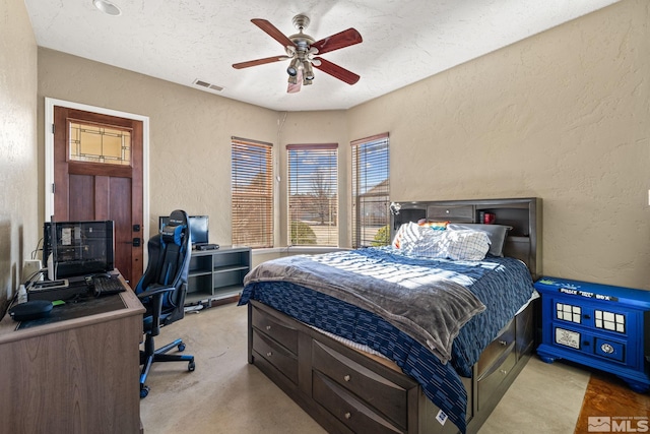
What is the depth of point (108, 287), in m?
1.909
